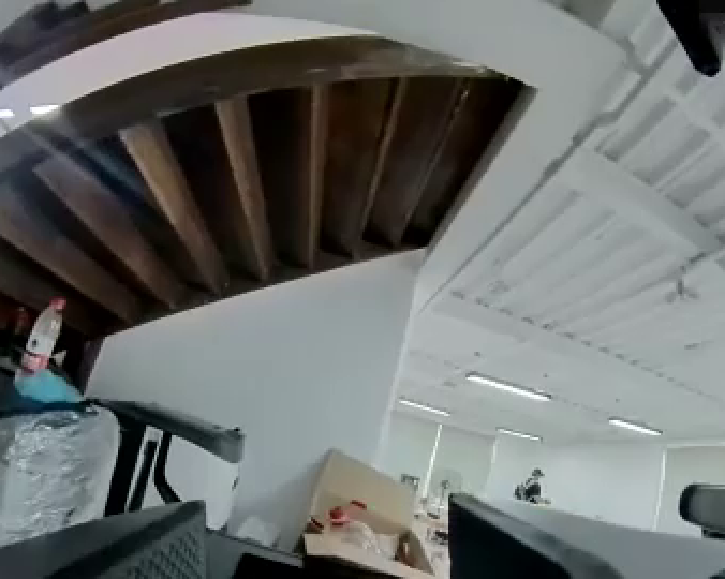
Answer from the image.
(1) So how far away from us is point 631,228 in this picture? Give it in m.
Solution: Roughly 1.51m from the viewpoint.
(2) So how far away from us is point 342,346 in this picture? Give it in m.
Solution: Roughly 1.80m from the viewpoint.
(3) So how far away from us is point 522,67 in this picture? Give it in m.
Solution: Roughly 0.89m from the viewpoint.
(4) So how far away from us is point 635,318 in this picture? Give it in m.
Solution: Roughly 2.16m from the viewpoint.
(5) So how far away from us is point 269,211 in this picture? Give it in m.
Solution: Roughly 1.44m from the viewpoint.
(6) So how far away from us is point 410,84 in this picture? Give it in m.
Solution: Roughly 1.06m from the viewpoint.
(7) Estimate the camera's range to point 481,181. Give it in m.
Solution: Close to 1.36m.
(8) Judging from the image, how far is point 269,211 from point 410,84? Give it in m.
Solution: The distance is about 0.78m.
